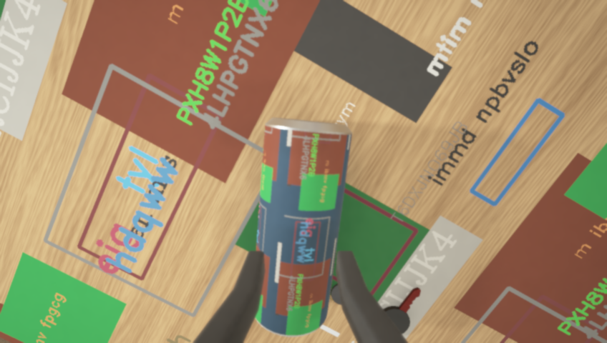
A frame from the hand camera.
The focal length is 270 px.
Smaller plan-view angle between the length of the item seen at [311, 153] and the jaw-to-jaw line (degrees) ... 84°
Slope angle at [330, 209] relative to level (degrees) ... 42°
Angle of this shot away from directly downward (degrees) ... 12°
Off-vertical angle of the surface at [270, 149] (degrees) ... 42°
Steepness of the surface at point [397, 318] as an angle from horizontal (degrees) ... 0°
